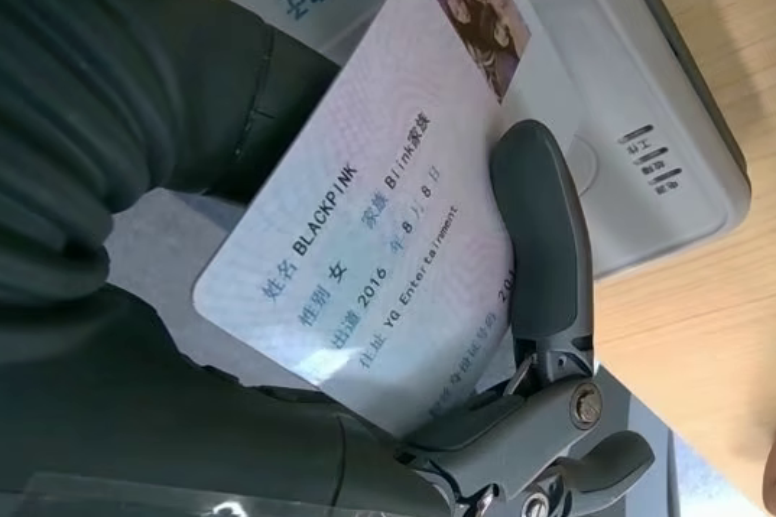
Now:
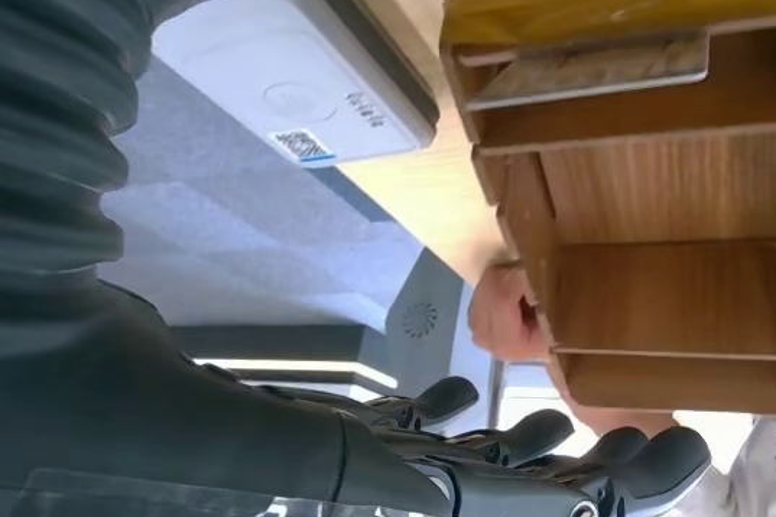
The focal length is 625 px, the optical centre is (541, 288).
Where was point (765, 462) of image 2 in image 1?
out of view
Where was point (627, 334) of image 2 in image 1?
out of view
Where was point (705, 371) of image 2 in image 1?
out of view
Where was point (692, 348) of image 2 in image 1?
out of view
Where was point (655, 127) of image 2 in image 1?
out of view
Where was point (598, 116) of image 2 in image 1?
out of view
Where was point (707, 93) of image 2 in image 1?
out of view
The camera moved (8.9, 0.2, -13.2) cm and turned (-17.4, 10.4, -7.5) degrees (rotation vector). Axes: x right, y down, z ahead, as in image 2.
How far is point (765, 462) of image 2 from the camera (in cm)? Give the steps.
In image 1: out of view, so can't triangulate
Depth by eye: about 82.3 cm
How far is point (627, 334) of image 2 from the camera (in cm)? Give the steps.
In image 1: out of view, so can't triangulate
Depth by eye: about 27.2 cm
